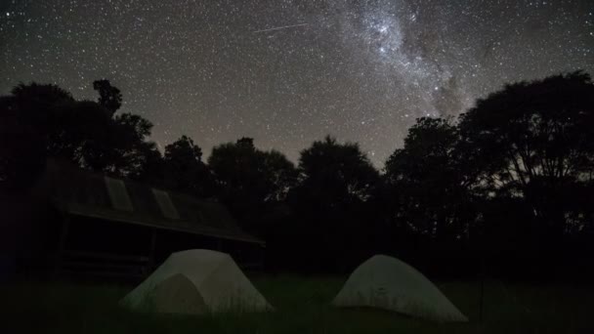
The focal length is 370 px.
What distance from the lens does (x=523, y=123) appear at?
21547 millimetres

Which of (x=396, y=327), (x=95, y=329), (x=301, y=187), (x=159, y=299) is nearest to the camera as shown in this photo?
(x=95, y=329)

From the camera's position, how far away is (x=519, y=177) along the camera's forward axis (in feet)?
74.5

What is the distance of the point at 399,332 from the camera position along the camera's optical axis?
5883 mm

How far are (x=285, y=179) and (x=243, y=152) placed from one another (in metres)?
4.86

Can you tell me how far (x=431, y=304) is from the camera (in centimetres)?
836

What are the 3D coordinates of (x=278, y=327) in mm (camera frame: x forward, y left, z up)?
(5688, 275, -2443)

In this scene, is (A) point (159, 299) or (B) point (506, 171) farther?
(B) point (506, 171)

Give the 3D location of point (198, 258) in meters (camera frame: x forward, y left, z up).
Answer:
(8.62, 2.26, -2.11)

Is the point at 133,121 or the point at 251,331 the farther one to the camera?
the point at 133,121

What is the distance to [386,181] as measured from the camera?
2850 cm

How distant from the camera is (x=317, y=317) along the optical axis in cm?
674

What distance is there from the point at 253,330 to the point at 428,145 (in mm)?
22539

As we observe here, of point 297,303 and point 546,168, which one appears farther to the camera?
point 546,168

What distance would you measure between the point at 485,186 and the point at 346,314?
1986 centimetres

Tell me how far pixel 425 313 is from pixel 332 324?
3014mm

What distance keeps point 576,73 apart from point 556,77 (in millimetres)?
1012

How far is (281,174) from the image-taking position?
35.8 meters

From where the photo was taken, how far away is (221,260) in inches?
342

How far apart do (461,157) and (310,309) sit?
1941 centimetres

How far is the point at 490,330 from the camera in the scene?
677cm

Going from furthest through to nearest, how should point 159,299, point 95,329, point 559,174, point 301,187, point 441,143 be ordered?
point 301,187, point 441,143, point 559,174, point 159,299, point 95,329

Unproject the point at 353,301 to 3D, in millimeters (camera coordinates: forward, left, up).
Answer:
(8844, -1328, -3175)
